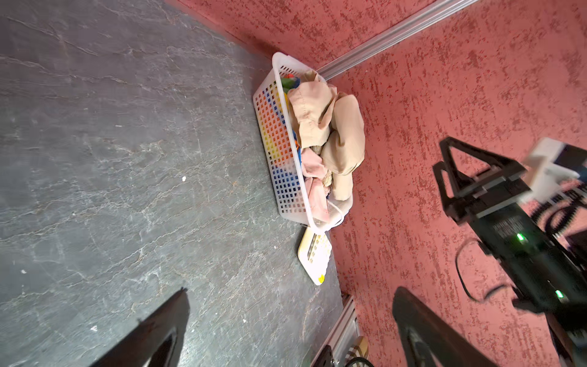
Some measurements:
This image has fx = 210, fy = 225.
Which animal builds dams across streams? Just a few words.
The beaver

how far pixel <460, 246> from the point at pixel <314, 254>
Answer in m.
0.392 m

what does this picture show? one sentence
A wrist or gripper camera view of a white plastic basket of cloth on a dark grey surface against a textured red background.

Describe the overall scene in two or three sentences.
A white perforated basket holding beige and pink cloth sits on a dark grey, marble-like surface, with a small pale flat object next to it. The surroundings are a textured red, with a pale strip running along near the top. A blurry black device with cables and small green lights is on the right, and two dark gripper fingers show at the bottom.

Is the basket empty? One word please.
No

